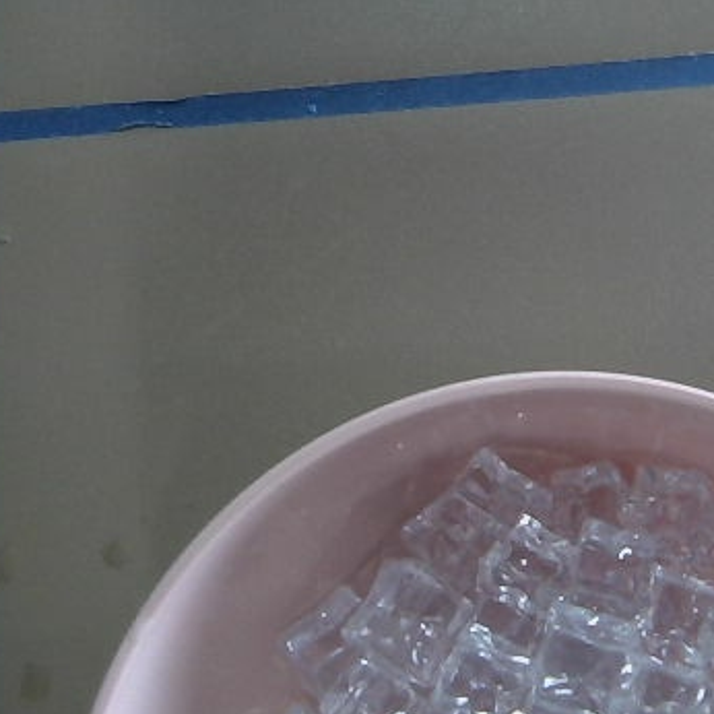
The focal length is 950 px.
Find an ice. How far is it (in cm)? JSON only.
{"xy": [407, 622], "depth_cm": 24.8}
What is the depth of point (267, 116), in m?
0.308
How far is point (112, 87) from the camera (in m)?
0.312
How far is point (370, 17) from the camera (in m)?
0.310
